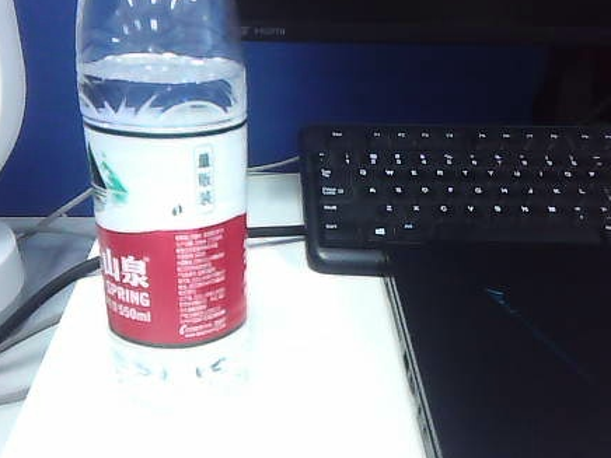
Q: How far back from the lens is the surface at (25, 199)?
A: 62.1cm
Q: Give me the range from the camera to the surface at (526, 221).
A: 43.9cm
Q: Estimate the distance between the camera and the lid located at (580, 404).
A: 25.5cm
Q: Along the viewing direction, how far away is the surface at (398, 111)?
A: 61.2cm
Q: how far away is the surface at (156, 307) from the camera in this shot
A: 25.8cm
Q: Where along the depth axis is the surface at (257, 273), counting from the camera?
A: 40.5cm
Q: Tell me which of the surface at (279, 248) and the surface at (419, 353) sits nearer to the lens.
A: the surface at (419, 353)
